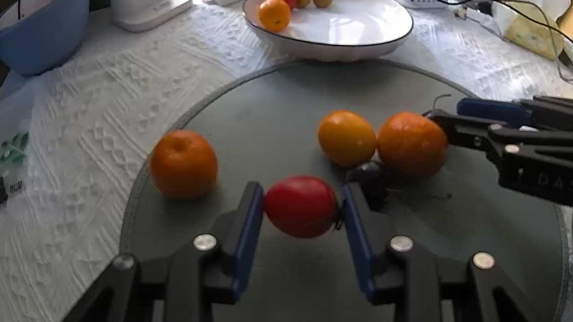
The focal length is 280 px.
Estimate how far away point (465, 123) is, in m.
0.14
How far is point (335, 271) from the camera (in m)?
0.12
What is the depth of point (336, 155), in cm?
15.4
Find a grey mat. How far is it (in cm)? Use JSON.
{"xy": [257, 110], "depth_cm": 19.9}
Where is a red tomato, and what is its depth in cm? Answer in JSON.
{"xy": [300, 206], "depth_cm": 10.8}
